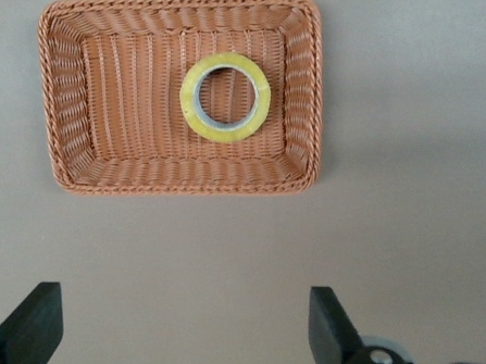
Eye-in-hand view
Compared with the basket @ column 116, row 55, is the tape the object that calls for a wider grip from the robot hand?
A: no
B: yes

A

If you moved each item into the custom-cut foam slot meant for the other, which would drop in easily, the basket @ column 116, row 55 or the tape?
A: the basket
B: the tape

B

